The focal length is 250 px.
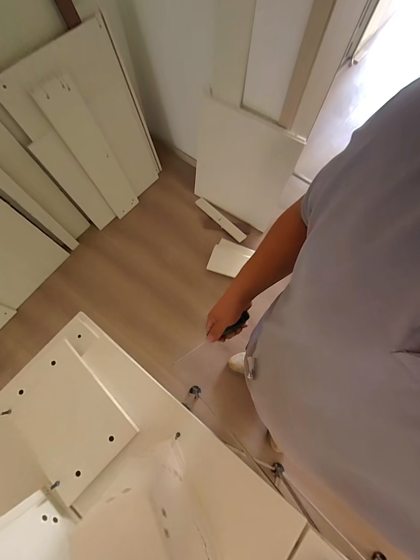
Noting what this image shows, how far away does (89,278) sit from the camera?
1.768m

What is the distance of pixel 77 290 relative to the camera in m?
1.730

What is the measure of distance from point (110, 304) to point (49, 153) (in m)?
0.936

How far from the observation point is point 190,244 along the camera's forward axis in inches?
70.06

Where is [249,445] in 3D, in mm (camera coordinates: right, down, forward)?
(208, 864, 1316)

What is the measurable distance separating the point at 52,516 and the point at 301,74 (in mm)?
1739

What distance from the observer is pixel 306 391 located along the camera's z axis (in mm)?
342

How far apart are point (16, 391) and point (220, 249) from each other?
1290 mm

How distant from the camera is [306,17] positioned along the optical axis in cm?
162.7

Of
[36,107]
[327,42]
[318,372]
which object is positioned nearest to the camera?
[318,372]

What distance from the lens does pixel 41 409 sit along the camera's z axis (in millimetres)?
594

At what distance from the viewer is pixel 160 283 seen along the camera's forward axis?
63.21 inches

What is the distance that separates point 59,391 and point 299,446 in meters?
0.545

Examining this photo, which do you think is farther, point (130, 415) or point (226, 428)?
point (226, 428)

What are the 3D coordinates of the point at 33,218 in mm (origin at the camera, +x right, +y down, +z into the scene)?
(-1079, -374, 1550)

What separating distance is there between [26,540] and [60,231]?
163.5 centimetres

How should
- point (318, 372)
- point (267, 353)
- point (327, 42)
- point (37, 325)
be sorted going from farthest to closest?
1. point (37, 325)
2. point (327, 42)
3. point (267, 353)
4. point (318, 372)

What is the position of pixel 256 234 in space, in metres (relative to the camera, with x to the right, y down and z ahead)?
(0.336, -0.329, 1.832)

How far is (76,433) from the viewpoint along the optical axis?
58.2 centimetres

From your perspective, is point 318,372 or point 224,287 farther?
point 224,287

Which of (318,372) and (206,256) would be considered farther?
(206,256)

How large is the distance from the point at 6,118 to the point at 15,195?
37.4cm

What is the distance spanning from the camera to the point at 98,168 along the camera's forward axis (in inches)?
65.58
